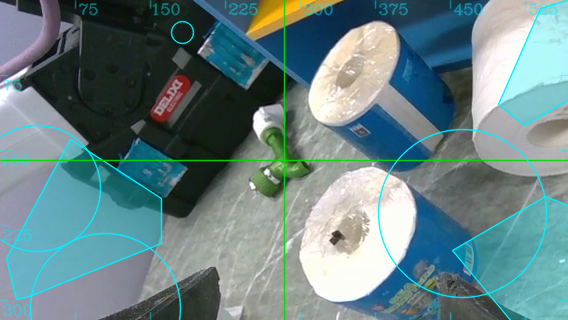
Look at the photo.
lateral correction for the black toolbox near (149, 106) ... left
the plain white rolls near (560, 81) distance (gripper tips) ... 7.8 inches
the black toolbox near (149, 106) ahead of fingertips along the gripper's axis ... 6.8 inches
